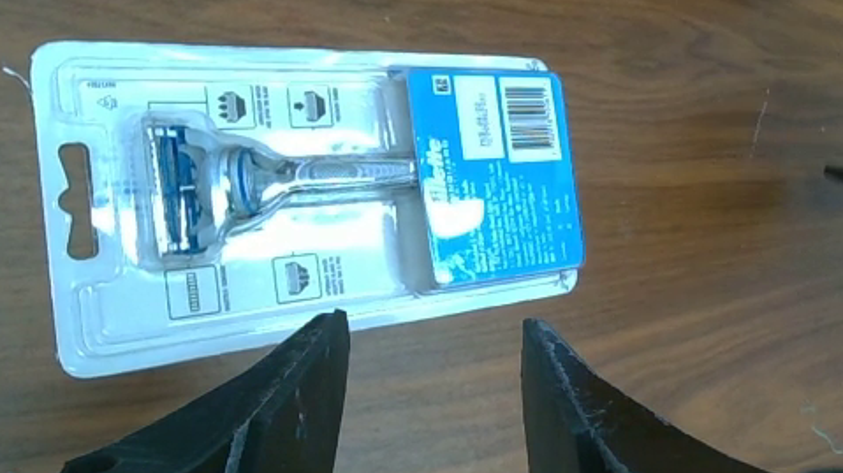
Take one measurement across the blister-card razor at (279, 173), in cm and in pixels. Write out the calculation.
Actual span ≈ 18.9 cm
Endpoints: (44, 215), (567, 122)
Span in the image = sqrt((567 - 44)^2 + (215 - 122)^2) = 531 px
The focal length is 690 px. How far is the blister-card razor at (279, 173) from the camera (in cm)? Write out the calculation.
Distance from the camera = focal length * actual span / span in the image = 690 * 18.9 / 531 = 24.6 cm
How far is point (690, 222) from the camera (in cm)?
34.7
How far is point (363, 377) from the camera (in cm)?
25.1
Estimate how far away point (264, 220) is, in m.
0.233
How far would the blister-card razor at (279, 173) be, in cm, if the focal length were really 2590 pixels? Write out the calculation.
Distance from the camera = focal length * actual span / span in the image = 2590 * 18.9 / 531 = 92.2 cm
